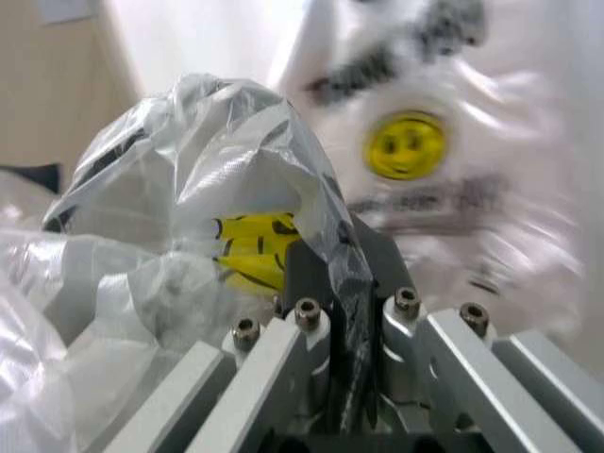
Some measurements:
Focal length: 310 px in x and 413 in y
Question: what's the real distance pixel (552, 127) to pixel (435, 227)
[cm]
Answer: 15.1 centimetres.

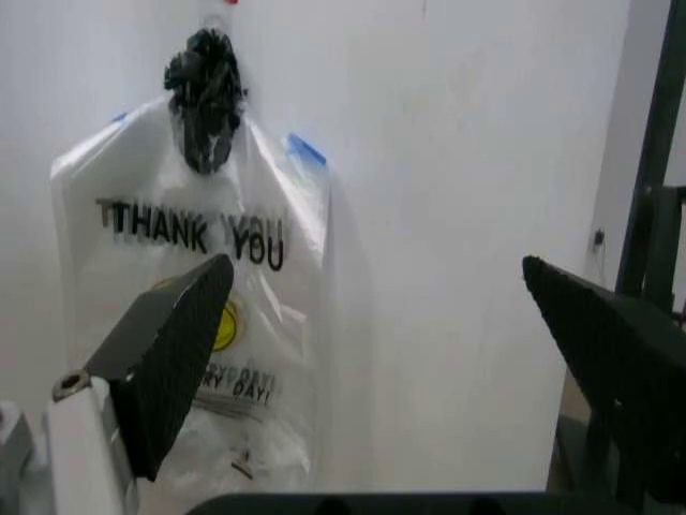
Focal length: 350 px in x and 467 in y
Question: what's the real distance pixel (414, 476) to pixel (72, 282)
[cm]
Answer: 50.5 centimetres.

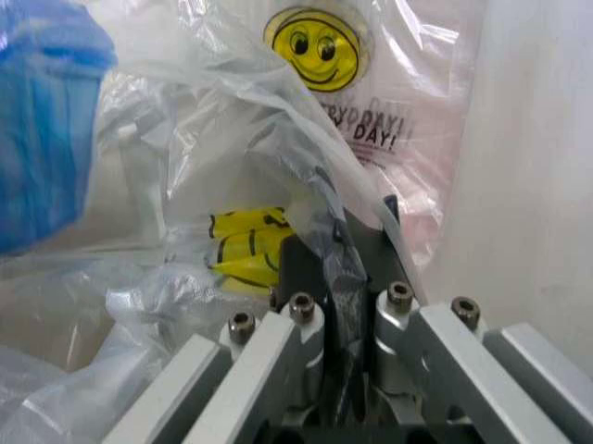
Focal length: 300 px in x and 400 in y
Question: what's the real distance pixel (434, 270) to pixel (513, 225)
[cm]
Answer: 11.2 centimetres.

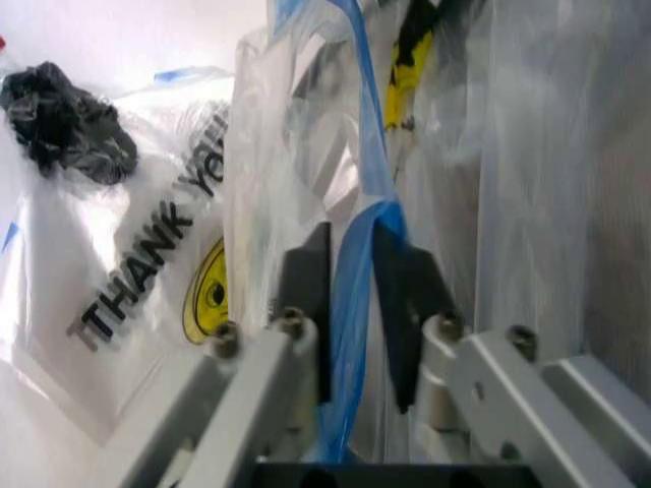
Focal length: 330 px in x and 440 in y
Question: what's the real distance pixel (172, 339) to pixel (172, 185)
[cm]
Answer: 13.0 centimetres.

